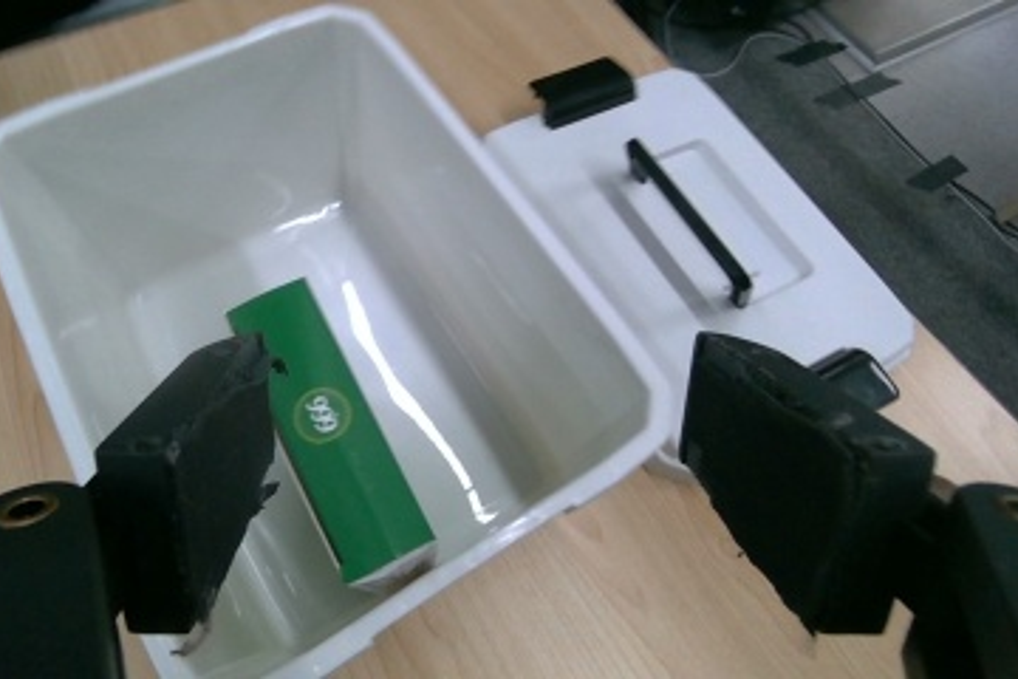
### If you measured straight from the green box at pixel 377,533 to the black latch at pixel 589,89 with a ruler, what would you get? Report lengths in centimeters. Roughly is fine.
roughly 33cm

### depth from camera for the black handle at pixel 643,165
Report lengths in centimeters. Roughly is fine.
roughly 34cm

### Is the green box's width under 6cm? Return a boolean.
true

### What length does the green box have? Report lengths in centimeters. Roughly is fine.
roughly 9cm

